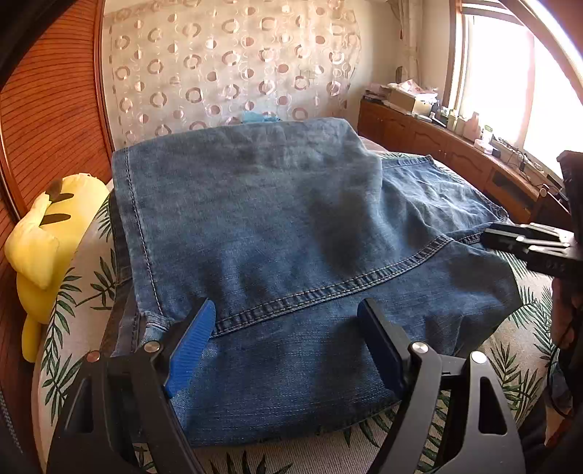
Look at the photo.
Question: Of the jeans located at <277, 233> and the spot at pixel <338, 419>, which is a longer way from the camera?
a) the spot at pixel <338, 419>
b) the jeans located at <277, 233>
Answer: b

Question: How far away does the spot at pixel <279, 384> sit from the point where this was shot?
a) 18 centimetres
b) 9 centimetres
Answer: b

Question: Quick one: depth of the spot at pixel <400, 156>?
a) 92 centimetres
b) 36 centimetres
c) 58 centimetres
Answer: b

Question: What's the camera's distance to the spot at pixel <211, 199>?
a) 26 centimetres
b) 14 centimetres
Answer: b

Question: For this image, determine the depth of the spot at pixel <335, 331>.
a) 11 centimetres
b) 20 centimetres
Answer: a

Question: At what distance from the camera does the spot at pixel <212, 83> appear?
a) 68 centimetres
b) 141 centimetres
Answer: b

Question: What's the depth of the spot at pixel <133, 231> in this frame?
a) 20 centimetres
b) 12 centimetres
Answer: b

